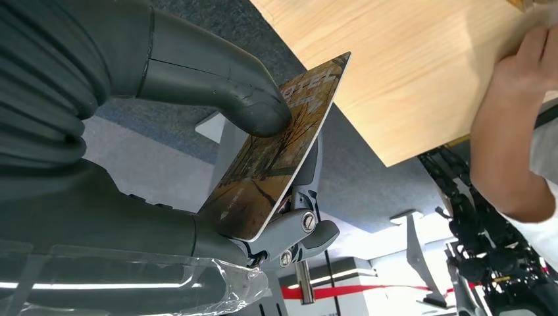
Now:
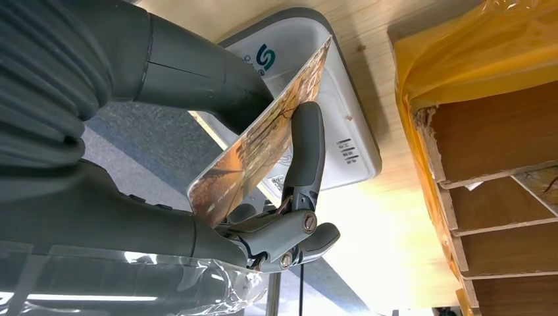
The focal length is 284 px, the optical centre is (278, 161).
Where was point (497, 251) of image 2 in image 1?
out of view
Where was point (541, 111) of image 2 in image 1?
out of view
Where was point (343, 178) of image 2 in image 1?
out of view
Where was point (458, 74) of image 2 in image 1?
out of view
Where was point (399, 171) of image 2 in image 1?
out of view
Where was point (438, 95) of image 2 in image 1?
out of view
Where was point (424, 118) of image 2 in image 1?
out of view
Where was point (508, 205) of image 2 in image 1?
out of view
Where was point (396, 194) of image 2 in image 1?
out of view
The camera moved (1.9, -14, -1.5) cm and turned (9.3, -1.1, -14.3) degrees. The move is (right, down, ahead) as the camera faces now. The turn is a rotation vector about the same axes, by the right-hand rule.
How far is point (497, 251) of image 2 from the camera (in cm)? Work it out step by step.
Match in image 1: out of view, so can't triangulate
Estimated depth ≈ 12.9 cm
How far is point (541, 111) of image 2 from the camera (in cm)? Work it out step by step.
Match in image 1: out of view, so can't triangulate
Estimated depth ≈ 11.1 cm
